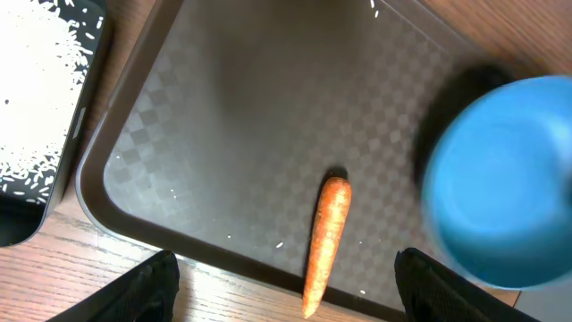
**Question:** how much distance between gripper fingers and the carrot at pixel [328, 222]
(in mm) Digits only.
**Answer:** 178

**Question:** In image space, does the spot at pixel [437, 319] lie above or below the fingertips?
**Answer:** below

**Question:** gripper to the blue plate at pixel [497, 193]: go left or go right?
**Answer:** right

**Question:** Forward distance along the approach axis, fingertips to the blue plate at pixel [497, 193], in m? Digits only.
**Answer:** 0.202

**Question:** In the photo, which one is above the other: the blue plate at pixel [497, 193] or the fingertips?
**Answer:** the blue plate at pixel [497, 193]

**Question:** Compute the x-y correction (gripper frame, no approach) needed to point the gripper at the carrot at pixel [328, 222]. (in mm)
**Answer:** right 37 and down 96

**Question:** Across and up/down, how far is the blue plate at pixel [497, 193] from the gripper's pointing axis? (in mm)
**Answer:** right 233 and down 101

